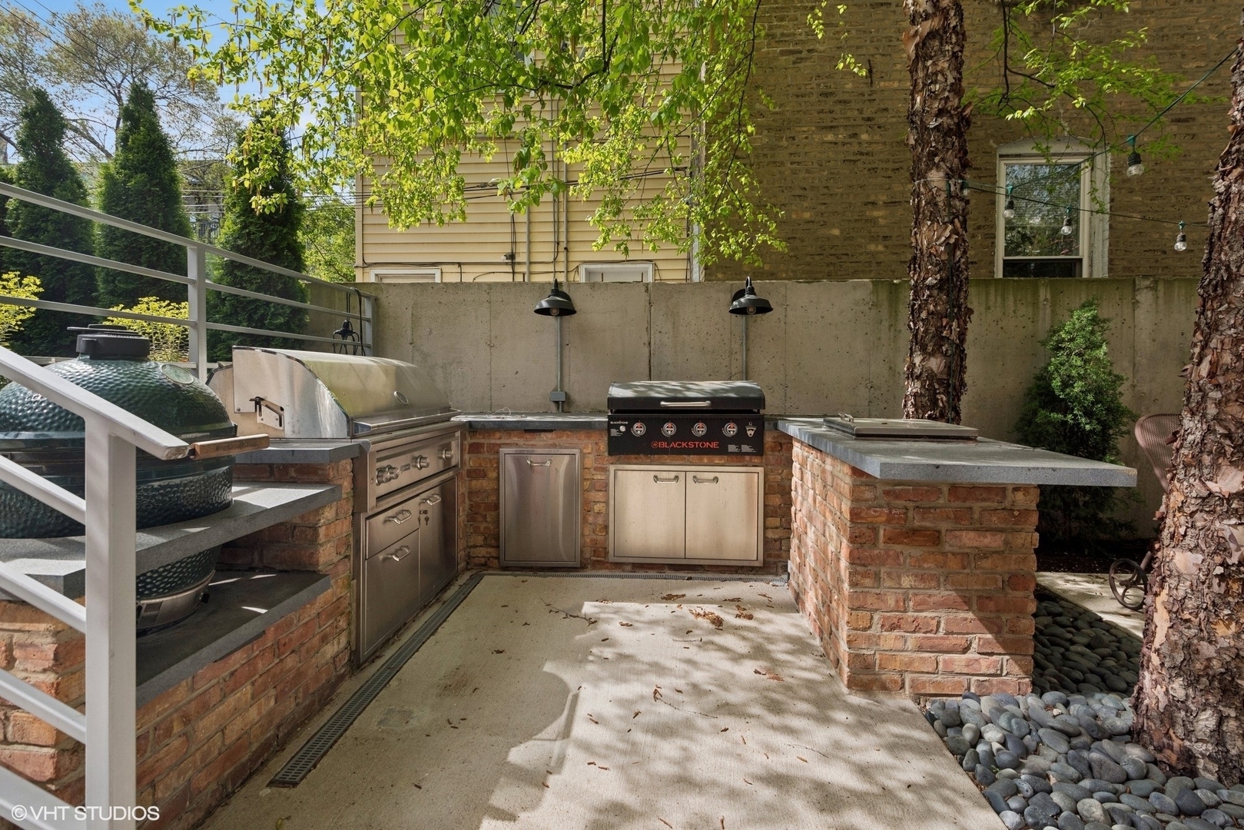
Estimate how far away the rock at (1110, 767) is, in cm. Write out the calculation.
Edge pixels: (1088, 760), (1126, 772)
Physical size: about 10.4 cm
Apparent size = sqrt((1126 - 1088)^2 + (772 - 760)^2) = 40 px
Focal length: about 550 px
Depth = focal length * physical size / apparent size = 550 * 10.4 / 40 = 143.0 cm
